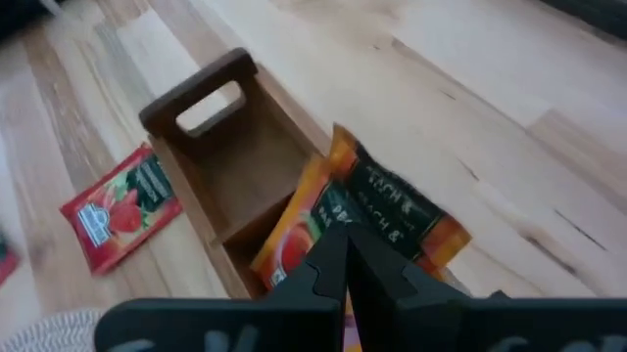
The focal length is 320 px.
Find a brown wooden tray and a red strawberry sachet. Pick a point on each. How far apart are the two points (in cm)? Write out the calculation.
Brown wooden tray: at (233, 160), depth ≈ 20.9 cm
Red strawberry sachet: at (127, 205), depth ≈ 21.5 cm
Gap across the image ≈ 8.0 cm
Depth gap = 21.5 - 20.9 = 0.6 cm
Total distance = sqrt(gap across the image^2 + depth gap^2) = sqrt(8.0^2 + 0.6^2) = 8.0 cm
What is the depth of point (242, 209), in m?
0.198
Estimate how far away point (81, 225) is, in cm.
21.3
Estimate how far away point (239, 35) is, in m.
0.276
